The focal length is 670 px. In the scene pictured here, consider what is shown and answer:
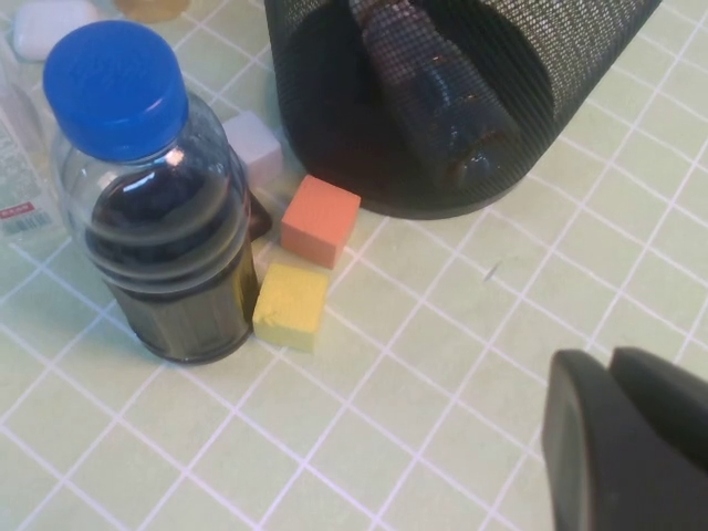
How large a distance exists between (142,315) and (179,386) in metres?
0.080

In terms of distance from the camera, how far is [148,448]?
0.373 meters

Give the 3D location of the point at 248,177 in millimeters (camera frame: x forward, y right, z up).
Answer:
(423, -65, 65)

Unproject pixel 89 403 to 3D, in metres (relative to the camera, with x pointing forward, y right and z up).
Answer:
(0.381, -0.148, -0.069)

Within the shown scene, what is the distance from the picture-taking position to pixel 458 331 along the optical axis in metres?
0.415

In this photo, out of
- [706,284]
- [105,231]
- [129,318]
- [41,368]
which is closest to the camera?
[105,231]

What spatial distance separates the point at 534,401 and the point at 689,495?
339mm

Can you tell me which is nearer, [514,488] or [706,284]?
[514,488]

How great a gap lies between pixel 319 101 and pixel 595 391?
0.329 metres

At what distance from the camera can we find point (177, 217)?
0.253 m

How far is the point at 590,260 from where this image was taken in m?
0.442

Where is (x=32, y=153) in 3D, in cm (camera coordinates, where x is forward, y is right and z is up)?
(37.7, -17.7, 7.1)

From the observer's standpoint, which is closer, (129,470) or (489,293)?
(129,470)

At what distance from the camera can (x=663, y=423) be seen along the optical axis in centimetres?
9.4

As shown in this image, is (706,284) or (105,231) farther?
(706,284)

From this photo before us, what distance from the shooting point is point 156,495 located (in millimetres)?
364

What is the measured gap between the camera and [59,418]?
37.6 cm

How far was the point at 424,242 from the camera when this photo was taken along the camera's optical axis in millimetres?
438

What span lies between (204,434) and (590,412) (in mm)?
313

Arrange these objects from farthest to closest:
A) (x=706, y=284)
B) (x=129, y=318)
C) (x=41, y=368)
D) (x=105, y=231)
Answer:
(x=706, y=284) > (x=41, y=368) > (x=129, y=318) > (x=105, y=231)

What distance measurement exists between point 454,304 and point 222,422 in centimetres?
15.7

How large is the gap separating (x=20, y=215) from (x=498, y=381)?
0.299 m

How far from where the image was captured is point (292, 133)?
17.20 inches
